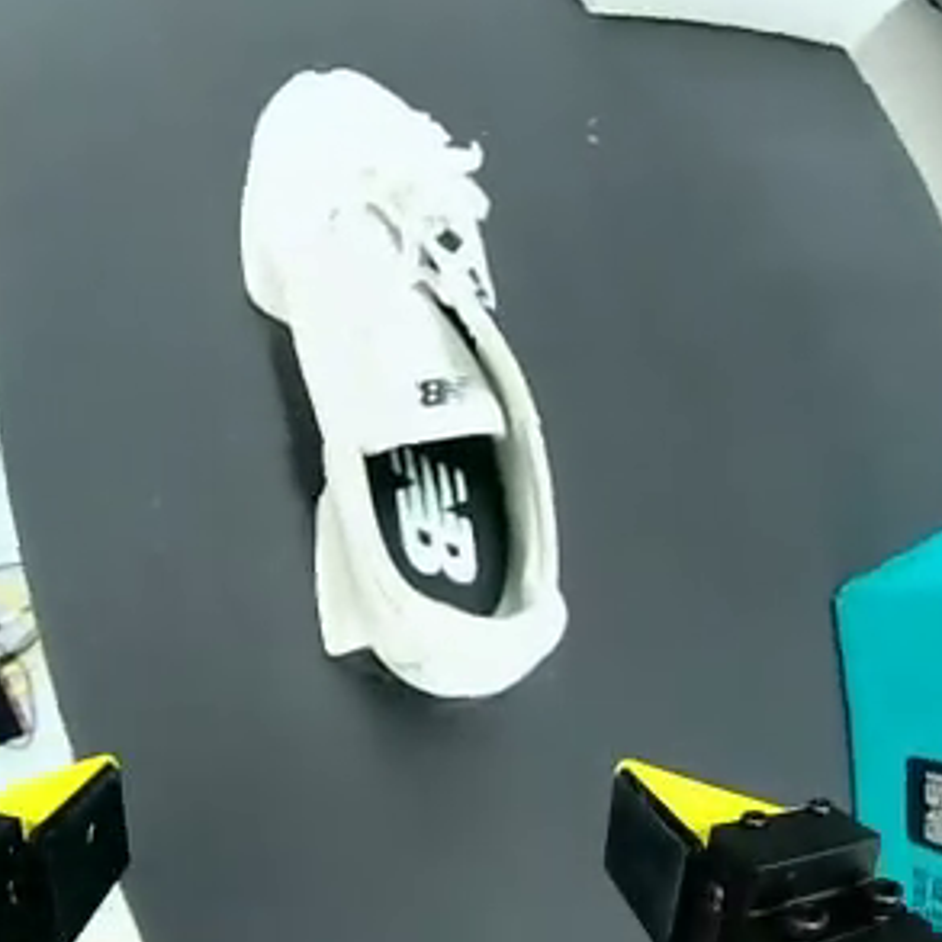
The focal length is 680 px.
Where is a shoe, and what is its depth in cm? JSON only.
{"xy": [361, 210], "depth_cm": 24.1}
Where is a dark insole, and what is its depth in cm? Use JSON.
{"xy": [442, 512], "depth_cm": 27.4}
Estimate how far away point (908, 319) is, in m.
0.359
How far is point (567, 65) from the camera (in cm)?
34.5
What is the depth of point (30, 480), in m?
0.295
